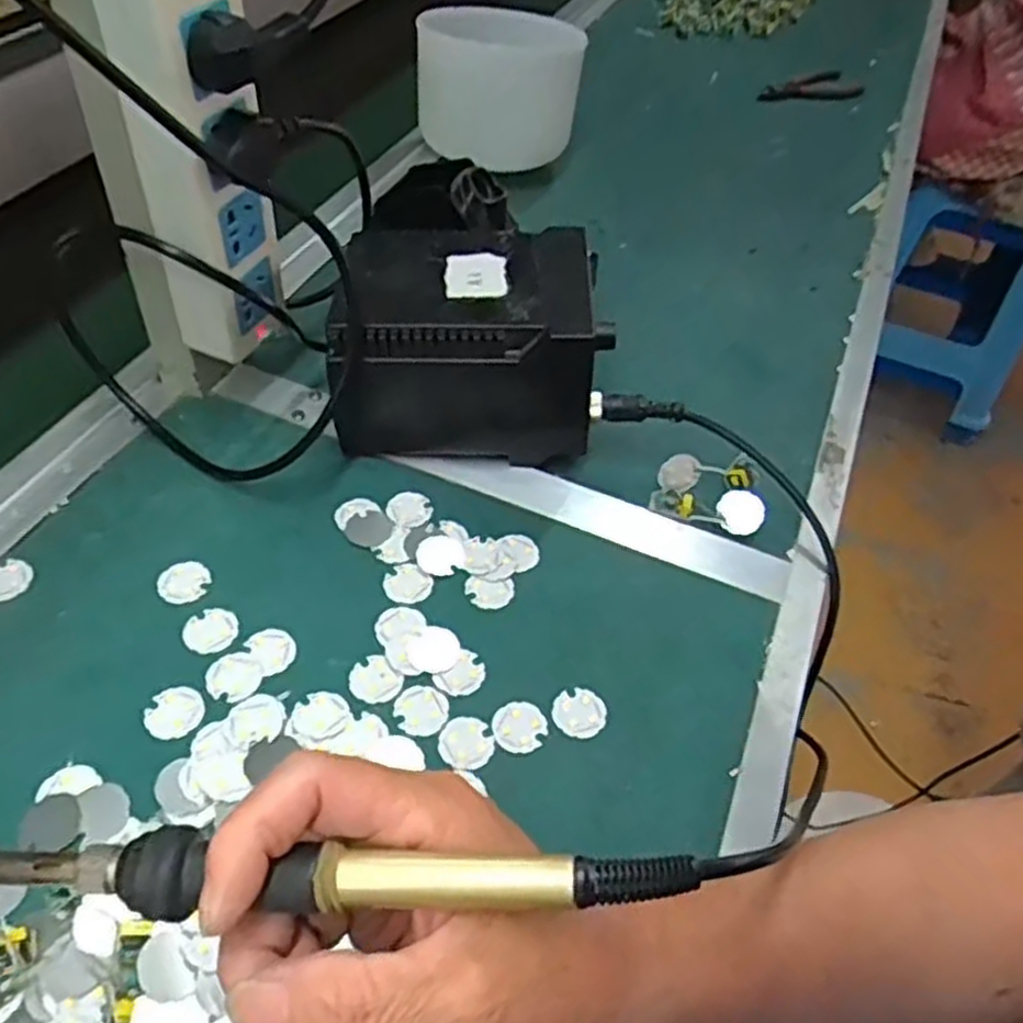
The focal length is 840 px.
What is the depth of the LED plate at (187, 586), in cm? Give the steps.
Opposite edges: (156, 583), (211, 583)
True size: about 2.7 cm
Apparent size = 211 - 156 = 55 px
Depth = focal length * true size / apparent size = 840 * 2.7 / 55 = 41.2 cm
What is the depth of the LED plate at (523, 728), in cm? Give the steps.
Opposite edges: (491, 727), (547, 727)
True size: about 2.5 cm
Apparent size = 547 - 491 = 56 px
Depth = focal length * true size / apparent size = 840 * 2.5 / 56 = 37.5 cm
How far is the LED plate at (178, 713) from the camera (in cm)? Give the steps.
Opposite edges: (143, 713), (205, 713)
True size: about 2.7 cm
Apparent size = 205 - 143 = 62 px
Depth = focal length * true size / apparent size = 840 * 2.7 / 62 = 36.6 cm
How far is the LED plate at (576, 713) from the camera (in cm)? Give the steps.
Opposite edges: (550, 713), (607, 713)
True size: about 2.6 cm
Apparent size = 607 - 550 = 57 px
Depth = focal length * true size / apparent size = 840 * 2.6 / 57 = 38.3 cm
